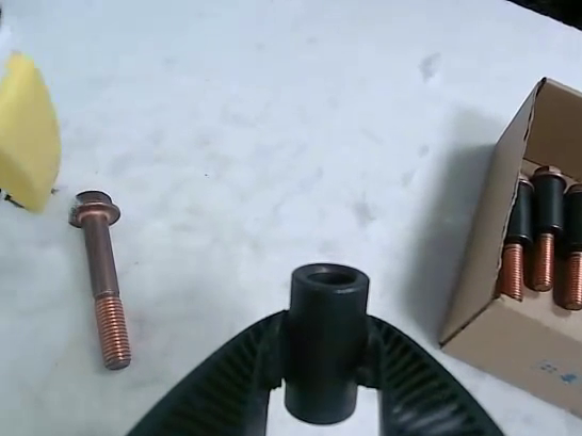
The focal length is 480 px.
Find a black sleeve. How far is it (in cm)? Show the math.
Location: (322, 313)
Edge pixels: (283, 344), (377, 344)
Apparent span = 377 - 283 = 94 px
True span ≈ 2.4 cm
Depth = focal length * true span / apparent span = 480 * 2.4 / 94 = 12.3 cm
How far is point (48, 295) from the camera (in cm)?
19.6
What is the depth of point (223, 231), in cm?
22.5
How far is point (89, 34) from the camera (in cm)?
28.3
